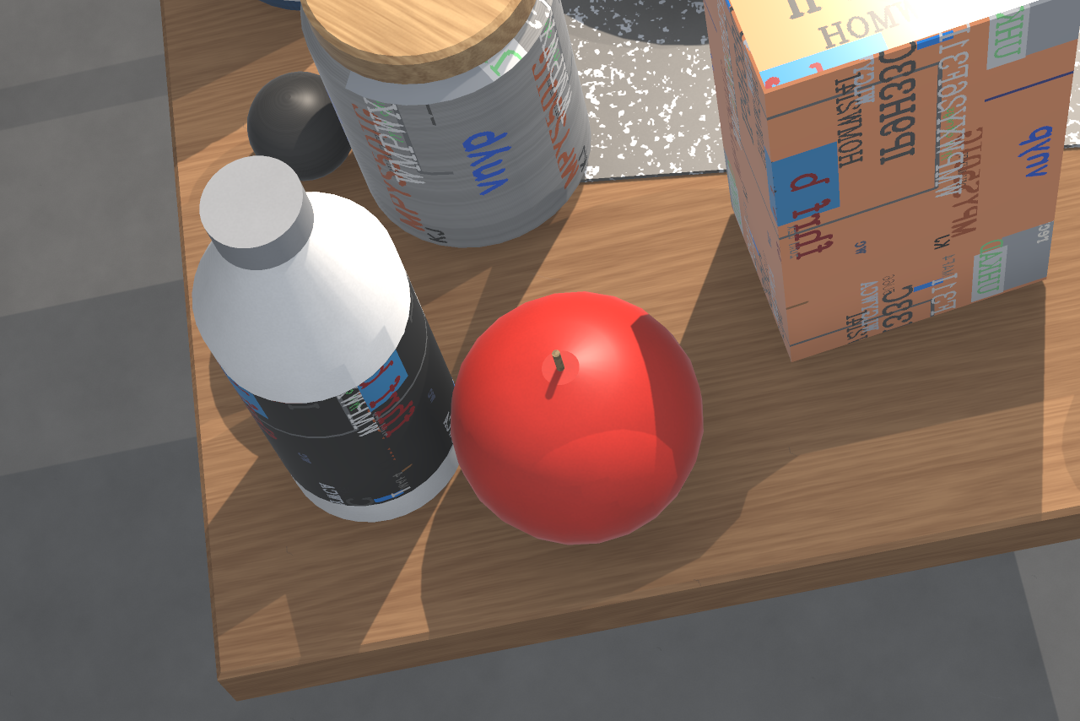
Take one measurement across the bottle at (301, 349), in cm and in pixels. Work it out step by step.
Actual size ≈ 6.3 cm
Edge pixels: (236, 391), (409, 281)
Apparent size = √((409 - 236)² + (391 - 281)²) = 205 px
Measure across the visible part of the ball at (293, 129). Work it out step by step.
Actual size ≈ 3.8 cm
Edge pixels: (272, 80), (315, 179)
Apparent size = √((315 - 272)² + (179 - 80)²) = 108 px
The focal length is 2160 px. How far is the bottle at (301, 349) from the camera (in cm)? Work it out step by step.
Distance = focal length × actual size / apparent size = 2160 × 6.3 / 205 = 66.4 cm
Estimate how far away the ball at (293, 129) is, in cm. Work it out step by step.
Distance = focal length × actual size / apparent size = 2160 × 3.8 / 108 = 76.0 cm
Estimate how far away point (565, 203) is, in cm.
78.5
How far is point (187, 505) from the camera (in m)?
1.546
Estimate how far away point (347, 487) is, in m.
0.714
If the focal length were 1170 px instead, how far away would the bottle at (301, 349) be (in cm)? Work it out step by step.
Distance = focal length × actual size / apparent size = 1170 × 6.3 / 205 = 36.0 cm
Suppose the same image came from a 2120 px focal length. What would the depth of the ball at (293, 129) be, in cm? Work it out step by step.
Distance = focal length × actual size / apparent size = 2120 × 3.8 / 108 = 74.6 cm
